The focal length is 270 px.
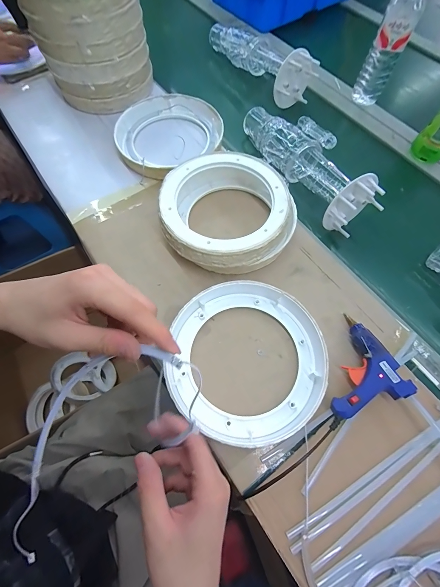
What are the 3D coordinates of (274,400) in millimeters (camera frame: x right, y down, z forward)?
(73, 144, 368)

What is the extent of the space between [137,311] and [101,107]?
2.043 ft

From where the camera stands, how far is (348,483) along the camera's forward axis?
0.332 m

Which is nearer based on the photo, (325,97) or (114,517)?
(114,517)

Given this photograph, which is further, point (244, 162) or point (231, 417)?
point (244, 162)

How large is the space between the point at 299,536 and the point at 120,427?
0.892ft

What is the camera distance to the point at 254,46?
0.624 metres

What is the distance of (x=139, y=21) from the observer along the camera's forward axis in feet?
1.743

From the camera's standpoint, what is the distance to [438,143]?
20.86 inches

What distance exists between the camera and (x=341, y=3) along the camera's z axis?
2.875ft

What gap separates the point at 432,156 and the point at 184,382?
645 millimetres

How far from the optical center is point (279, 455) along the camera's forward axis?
1.143 ft

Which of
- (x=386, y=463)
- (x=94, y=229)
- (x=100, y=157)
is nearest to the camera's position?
(x=386, y=463)

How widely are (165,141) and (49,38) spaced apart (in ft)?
0.846

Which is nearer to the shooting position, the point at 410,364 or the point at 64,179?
the point at 410,364

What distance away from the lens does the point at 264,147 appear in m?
0.547

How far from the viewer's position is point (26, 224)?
98.2 cm

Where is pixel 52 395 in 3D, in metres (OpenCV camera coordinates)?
(-0.638, 0.388, 1.042)

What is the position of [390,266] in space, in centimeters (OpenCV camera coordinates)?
(32.6, -5.1, 52.2)

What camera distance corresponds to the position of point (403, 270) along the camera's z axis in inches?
20.49

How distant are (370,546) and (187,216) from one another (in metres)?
0.515

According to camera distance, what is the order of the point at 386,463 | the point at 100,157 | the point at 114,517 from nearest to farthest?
the point at 386,463, the point at 114,517, the point at 100,157

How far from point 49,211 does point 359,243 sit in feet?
3.305
